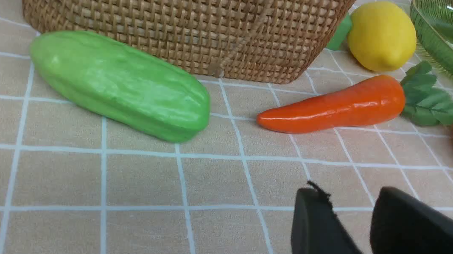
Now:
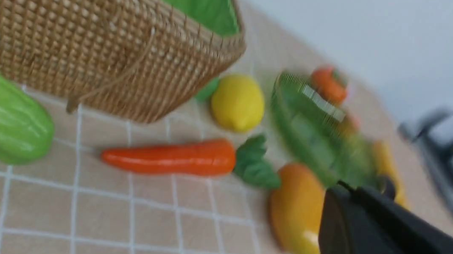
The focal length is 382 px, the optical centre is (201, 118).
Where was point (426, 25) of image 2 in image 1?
out of view
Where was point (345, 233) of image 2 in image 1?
on the gripper
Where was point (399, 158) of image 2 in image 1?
out of view
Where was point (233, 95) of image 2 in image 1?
[375, 28]
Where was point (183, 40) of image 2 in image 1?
out of view
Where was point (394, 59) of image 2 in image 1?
out of view
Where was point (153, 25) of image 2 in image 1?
out of view
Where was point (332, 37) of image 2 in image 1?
out of view
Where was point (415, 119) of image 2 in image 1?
out of view
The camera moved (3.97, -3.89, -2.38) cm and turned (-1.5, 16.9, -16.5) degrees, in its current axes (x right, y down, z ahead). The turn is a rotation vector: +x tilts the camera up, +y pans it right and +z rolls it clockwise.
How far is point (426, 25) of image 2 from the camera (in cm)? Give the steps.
In image 1: out of view, so can't triangulate
Depth by eye ≈ 97.3 cm
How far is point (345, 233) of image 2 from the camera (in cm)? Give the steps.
In image 1: it moves with the camera, so can't triangulate
Depth by eye ≈ 9.0 cm
